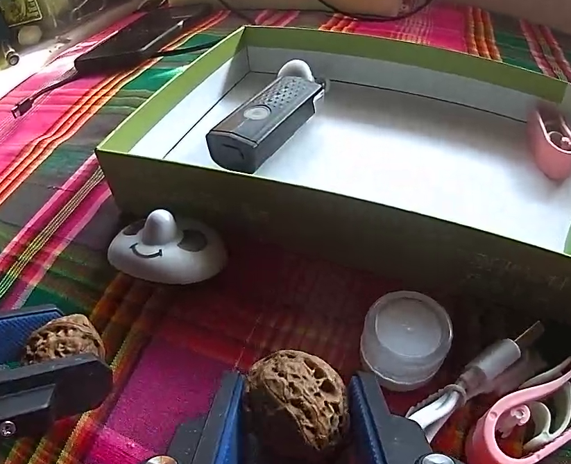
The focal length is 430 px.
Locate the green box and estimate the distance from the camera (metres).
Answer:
(366, 229), 0.139 metres

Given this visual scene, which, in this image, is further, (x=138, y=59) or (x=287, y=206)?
(x=138, y=59)

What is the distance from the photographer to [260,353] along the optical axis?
135 millimetres

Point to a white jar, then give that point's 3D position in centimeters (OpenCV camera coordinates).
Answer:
(406,340), at (3.5, 3.0, 11.6)

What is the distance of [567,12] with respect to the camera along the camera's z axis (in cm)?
37.8

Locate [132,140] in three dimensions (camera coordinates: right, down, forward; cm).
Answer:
(-6.9, -4.3, 18.2)

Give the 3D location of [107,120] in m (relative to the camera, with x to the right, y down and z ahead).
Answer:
(-0.116, -0.075, 0.256)

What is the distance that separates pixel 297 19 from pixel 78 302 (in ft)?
1.09

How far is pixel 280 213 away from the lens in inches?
5.85

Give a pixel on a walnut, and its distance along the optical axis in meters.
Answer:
[297, 402], 0.097 meters

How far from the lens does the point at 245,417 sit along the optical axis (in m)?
0.10

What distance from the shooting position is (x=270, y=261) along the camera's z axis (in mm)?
162

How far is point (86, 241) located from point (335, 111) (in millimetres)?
148

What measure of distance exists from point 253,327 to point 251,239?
0.125ft

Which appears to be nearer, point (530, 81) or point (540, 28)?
point (530, 81)

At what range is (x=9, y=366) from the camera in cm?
13.1

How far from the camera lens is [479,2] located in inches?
16.70

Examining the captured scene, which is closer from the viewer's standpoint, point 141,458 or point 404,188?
point 141,458

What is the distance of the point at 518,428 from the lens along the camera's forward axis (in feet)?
0.32

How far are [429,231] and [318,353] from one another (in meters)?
0.05
